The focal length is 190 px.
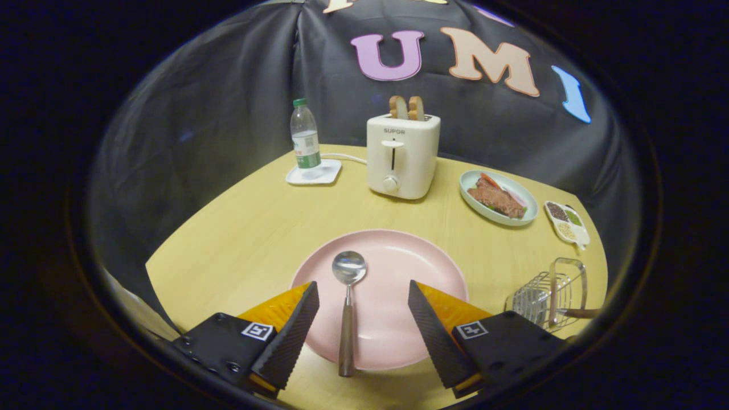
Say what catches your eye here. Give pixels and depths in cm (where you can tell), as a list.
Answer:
- wire cutlery holder [549, 293]
- white toaster [402, 155]: 30.0 cm
- brown handle [581, 312]
- water bottle [304, 136]
- spoon [347, 307]: 16.8 cm
- small condiment tray [566, 222]

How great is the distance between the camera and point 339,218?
1.075ft

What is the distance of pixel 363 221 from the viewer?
321mm

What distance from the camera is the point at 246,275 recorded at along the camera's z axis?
0.221m

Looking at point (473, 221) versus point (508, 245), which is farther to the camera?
point (473, 221)

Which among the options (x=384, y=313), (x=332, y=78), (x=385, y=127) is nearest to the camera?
(x=384, y=313)

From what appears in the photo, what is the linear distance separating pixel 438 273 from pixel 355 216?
18.1 centimetres

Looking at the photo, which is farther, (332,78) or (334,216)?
(332,78)

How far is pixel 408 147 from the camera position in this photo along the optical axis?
11.29 inches

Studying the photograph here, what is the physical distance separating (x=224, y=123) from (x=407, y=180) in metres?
0.733

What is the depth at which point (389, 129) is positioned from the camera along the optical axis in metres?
0.281

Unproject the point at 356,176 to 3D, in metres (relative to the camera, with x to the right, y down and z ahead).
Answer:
(-0.031, -0.102, 0.452)

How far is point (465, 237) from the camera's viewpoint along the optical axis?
281 millimetres

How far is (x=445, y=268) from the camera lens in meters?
0.215

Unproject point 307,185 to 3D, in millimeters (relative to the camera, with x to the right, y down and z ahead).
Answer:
(-145, -73, 424)

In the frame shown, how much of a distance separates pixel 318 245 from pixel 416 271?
0.494ft

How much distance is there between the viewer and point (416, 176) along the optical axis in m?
0.322

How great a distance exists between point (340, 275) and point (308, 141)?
0.337m
